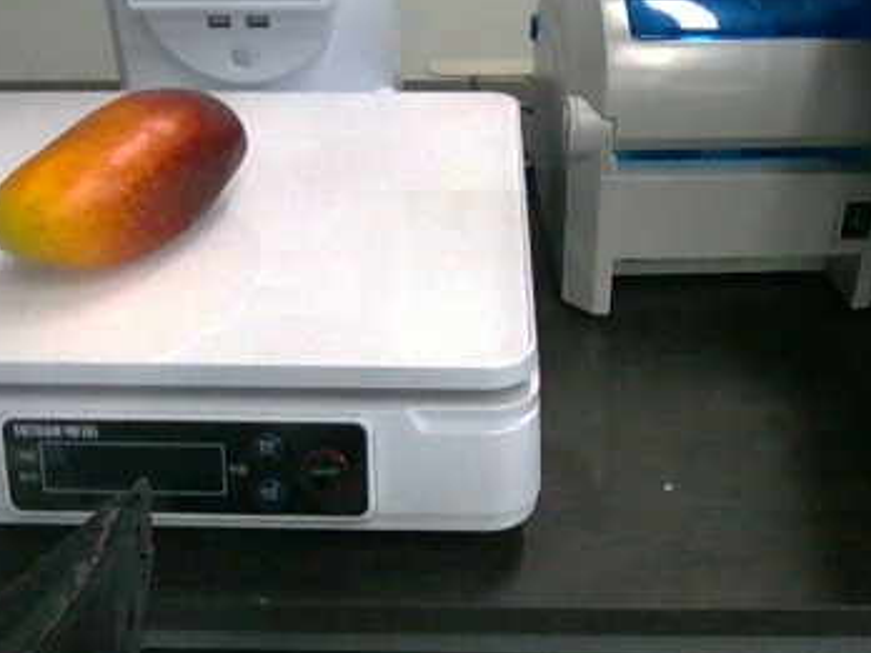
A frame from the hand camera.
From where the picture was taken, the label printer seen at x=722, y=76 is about 481 mm away.
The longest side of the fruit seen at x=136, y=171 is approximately 108 mm.
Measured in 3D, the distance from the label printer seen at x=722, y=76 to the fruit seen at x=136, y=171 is 271 mm.
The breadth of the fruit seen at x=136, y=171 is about 57 mm.
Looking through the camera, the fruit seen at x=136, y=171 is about 391 mm away.
